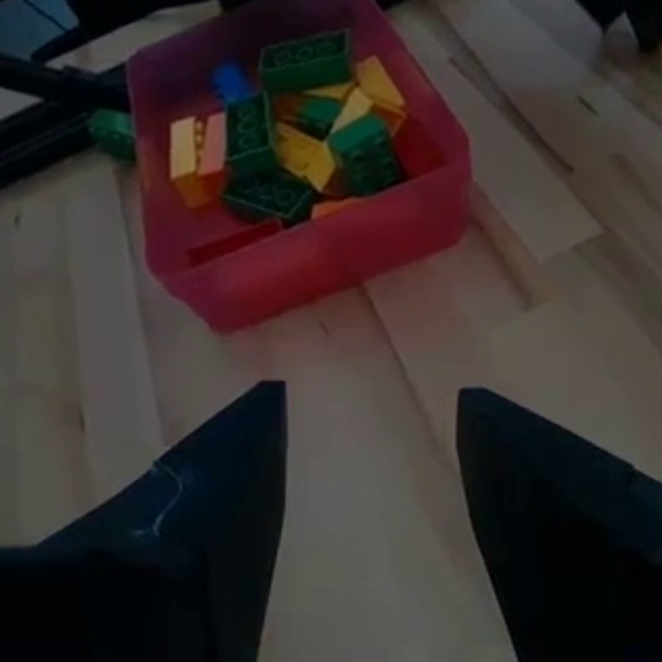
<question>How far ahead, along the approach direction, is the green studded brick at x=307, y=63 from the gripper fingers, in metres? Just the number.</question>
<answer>0.396</answer>
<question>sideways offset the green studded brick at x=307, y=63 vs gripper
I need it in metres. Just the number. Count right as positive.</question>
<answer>-0.018</answer>
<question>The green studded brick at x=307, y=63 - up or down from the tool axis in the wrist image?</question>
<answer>up</answer>
